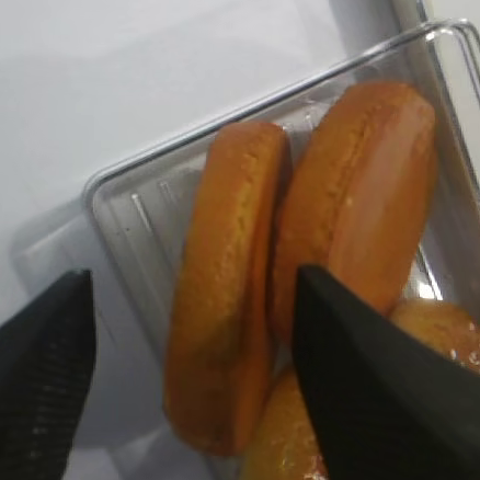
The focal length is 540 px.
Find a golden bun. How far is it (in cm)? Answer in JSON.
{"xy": [227, 295], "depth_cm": 12.0}
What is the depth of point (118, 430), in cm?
20.9
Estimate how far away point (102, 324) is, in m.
0.204
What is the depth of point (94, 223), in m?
0.200
